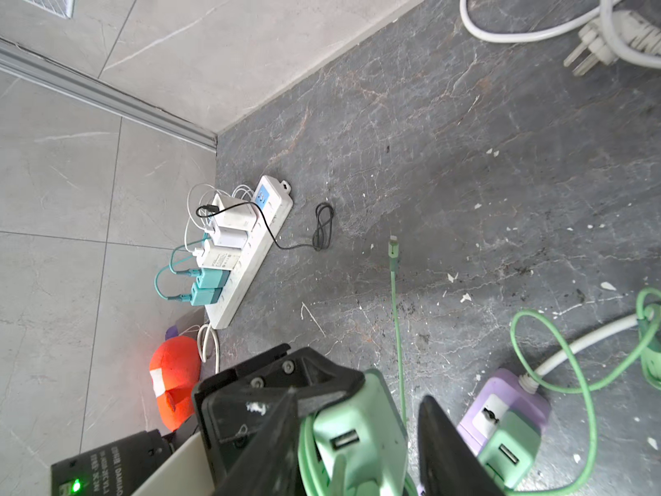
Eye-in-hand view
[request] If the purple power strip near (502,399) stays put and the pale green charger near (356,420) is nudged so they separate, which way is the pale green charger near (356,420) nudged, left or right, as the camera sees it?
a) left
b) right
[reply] a
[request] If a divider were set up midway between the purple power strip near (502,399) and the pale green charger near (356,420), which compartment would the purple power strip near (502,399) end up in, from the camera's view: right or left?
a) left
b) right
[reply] b
